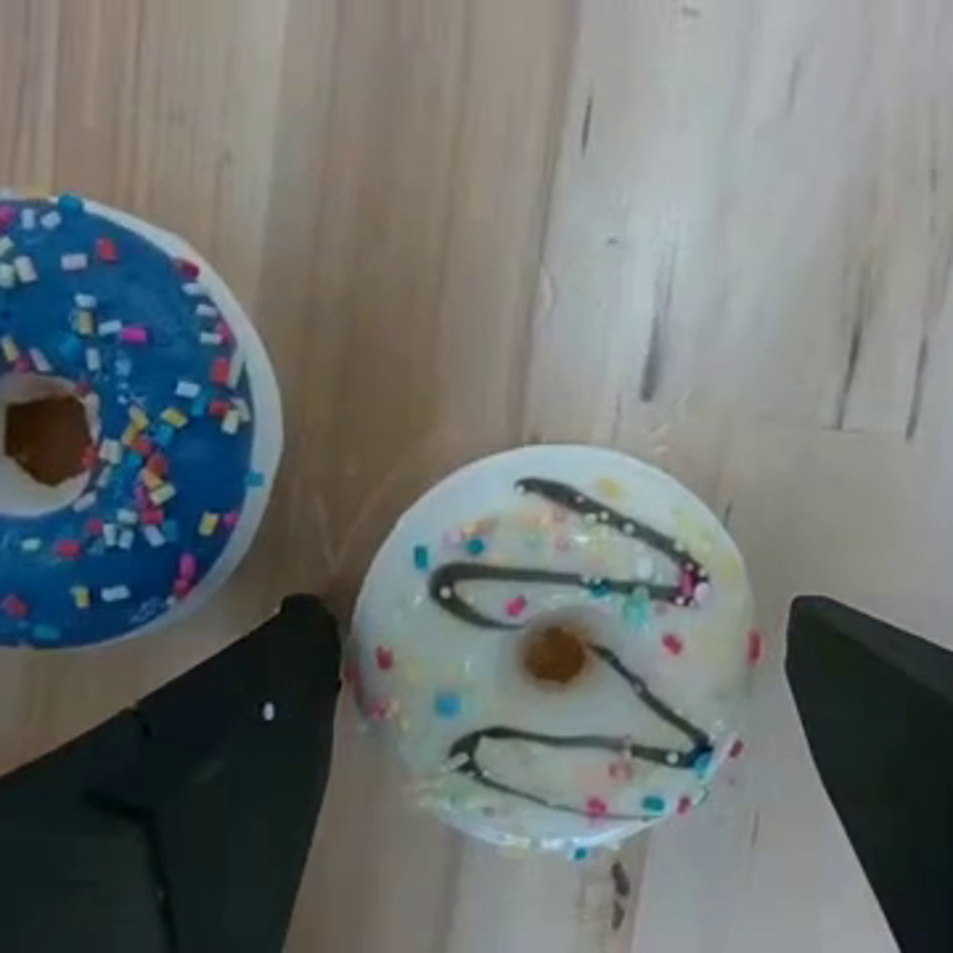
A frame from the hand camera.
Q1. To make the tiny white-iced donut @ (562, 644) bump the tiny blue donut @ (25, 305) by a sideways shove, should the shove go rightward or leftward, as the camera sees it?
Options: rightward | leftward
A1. leftward

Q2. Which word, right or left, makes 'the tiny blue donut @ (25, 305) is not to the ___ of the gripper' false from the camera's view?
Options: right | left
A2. left

